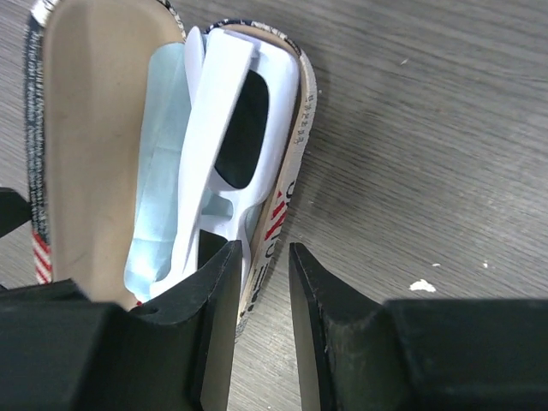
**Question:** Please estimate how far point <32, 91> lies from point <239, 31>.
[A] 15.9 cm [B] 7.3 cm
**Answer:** B

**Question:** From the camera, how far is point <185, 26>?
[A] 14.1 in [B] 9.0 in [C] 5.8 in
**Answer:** C

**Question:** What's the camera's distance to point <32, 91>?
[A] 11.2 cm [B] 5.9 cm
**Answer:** A

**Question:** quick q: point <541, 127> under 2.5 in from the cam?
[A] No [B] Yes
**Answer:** A

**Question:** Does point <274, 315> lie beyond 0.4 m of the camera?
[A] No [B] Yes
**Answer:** A

